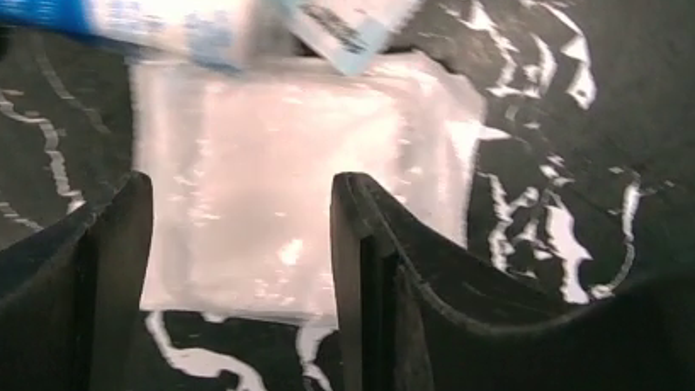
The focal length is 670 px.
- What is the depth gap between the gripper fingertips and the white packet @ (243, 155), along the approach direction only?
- 4.3 cm.
